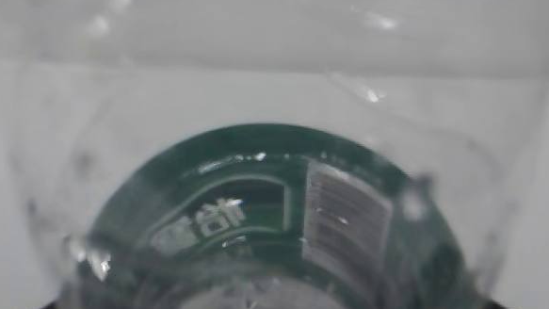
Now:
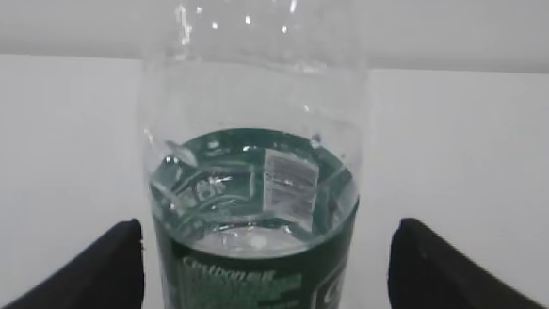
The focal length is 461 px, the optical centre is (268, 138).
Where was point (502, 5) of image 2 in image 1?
[519, 5]
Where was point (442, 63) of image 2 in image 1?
[453, 68]
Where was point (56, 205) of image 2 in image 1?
[16, 238]
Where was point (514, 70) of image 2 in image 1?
[531, 76]
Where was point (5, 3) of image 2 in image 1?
out of view
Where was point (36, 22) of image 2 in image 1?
[9, 24]
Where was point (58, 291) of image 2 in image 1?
on the gripper
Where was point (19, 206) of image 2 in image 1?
out of view
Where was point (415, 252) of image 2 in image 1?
on the gripper
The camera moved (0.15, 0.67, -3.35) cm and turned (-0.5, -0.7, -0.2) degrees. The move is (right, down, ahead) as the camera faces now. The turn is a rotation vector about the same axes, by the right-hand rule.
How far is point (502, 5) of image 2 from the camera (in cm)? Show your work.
Match in image 1: (519, 5)
Lens distortion: small
Corrected for the turn = (519, 5) rotated by (0.5, 0.7, 0.2) degrees = (527, 1)
Shift in x = 527 - 502 = 25 px
Pixels from centre = 527 - 268 = 259 px
Depth = (focal length · move right - pixels from centre · move ahead) / shift = (461 · 0.15 - 259 · (-3.35)) / 25 = (69.15 - (-867.65)) / 25 = 936.8 / 25 = 37.5 cm
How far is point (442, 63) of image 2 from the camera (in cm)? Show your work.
Match in image 1: (453, 68)
Lens distortion: small
Corrected for the turn = (453, 68) rotated by (0.5, 0.7, 0.2) degrees = (460, 64)
Shift in x = 460 - 442 = 18 px
Pixels from centre = 460 - 268 = 192 px
Depth = (focal length · move right - pixels from centre · move ahead) / shift = (461 · 0.15 - 192 · (-3.35)) / 18 = (69.15 - (-643.2)) / 18 = 712.35 / 18 = 39.6 cm
